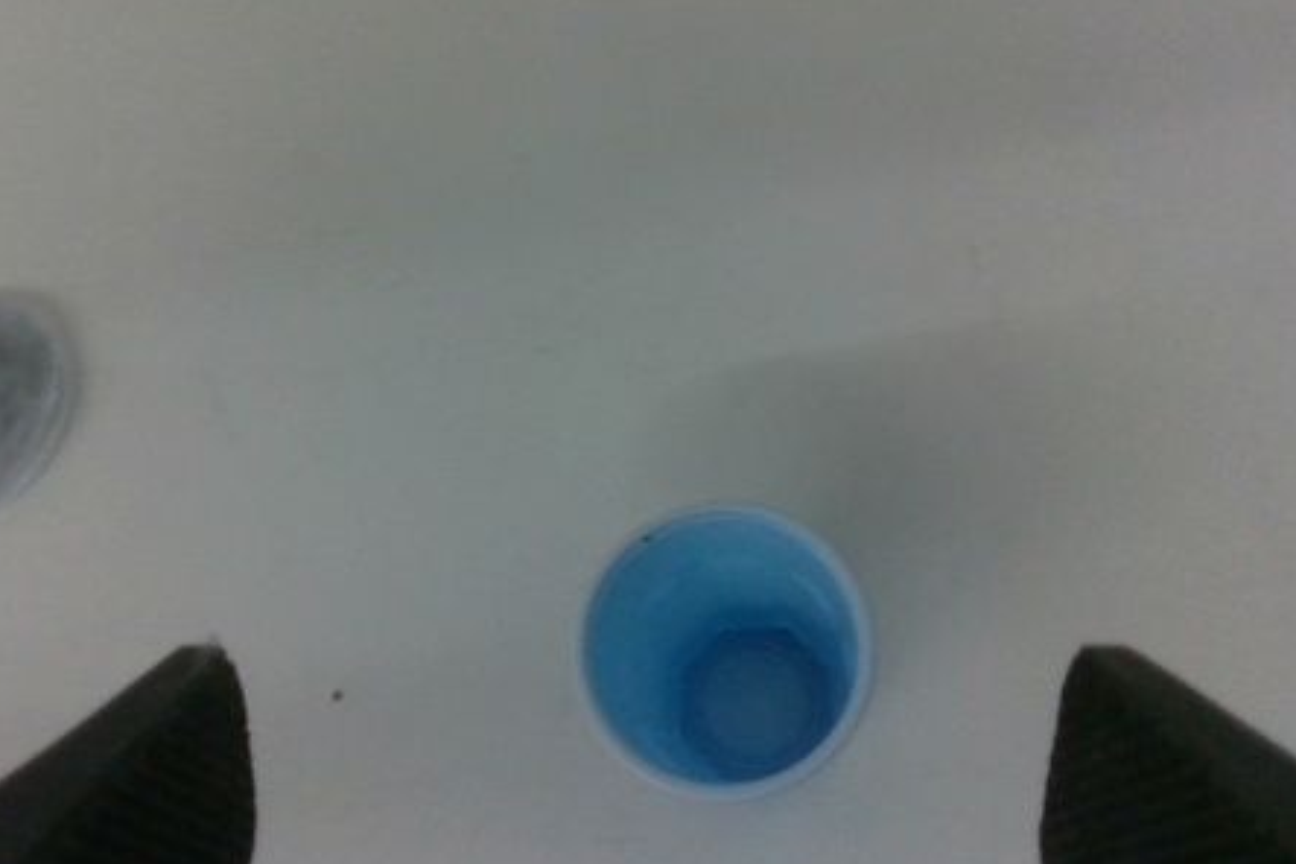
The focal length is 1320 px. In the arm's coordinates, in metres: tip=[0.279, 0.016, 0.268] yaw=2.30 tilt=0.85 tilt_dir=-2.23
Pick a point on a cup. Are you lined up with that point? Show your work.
Cup: at (722, 646)
Spot straight below the gripper: below the picture
Gap right in the picture: about -0.017 m
Gap up in the picture: about 0.085 m
Picture right, in the arm's axes = (cos(yaw), sin(yaw)) = (cos(2.30), sin(2.30)) = (-0.666, 0.746)
Picture up, in the arm's axes = (-sin(yaw), cos(yaw)) = (-0.746, -0.666)
Move = gap right * picture right + gap up * picture up = -0.017 * (-0.666, 0.746) + 0.085 * (-0.746, -0.666) = (-0.052, -0.069) m
Goal = tip + move = (0.279, 0.016) + (-0.052, -0.069) = (0.227, -0.053) m
Length of the move = sqrt((-0.052)^2 + (-0.069)^2) = 0.086 m
Lined up (within 0.02 m)? 0.086 >= 0.02, so no
